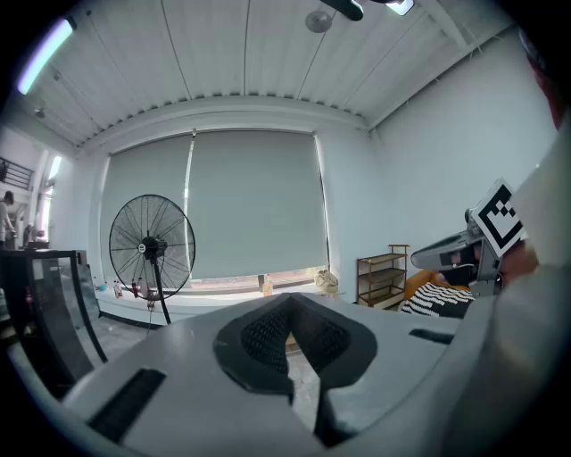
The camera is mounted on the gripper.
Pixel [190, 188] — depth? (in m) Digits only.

1.43

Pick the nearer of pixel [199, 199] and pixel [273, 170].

pixel [199, 199]

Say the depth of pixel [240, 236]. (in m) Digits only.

1.52

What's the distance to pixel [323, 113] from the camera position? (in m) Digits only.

1.62

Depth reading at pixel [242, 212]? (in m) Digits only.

1.55

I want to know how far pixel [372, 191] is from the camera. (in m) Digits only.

1.78

